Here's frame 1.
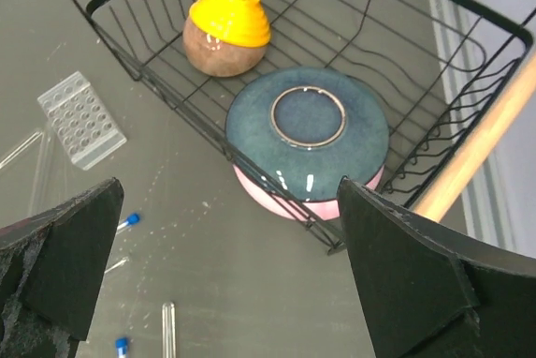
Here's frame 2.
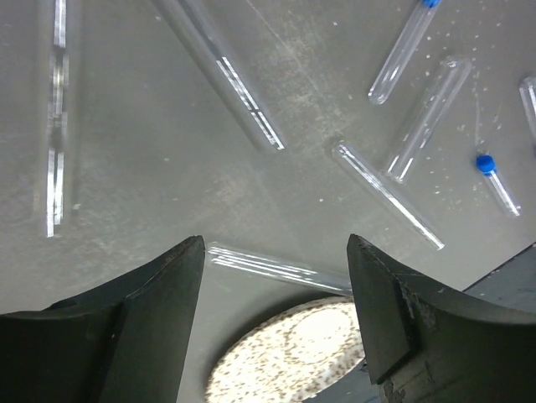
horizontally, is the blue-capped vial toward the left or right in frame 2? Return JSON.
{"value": "right"}
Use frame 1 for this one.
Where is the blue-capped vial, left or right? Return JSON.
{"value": "left"}
